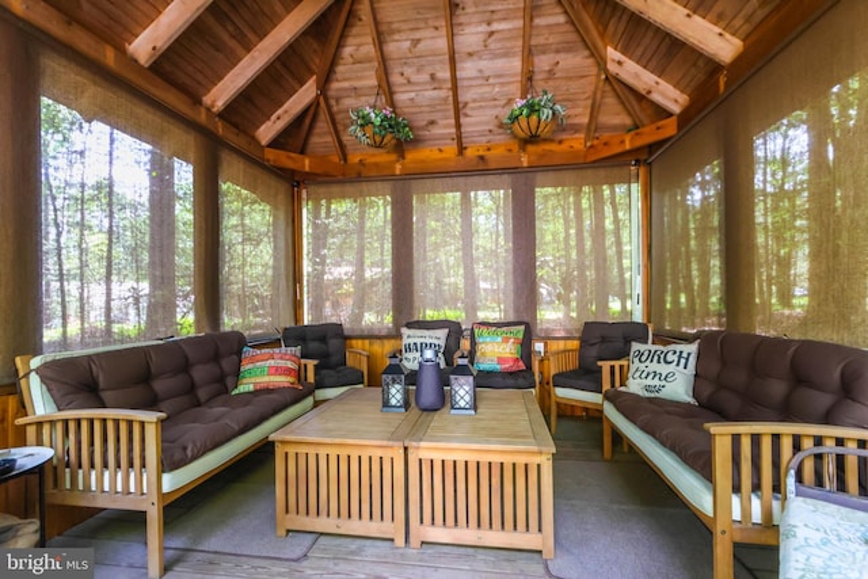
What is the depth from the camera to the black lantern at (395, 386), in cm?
214.8
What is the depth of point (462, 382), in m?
2.06
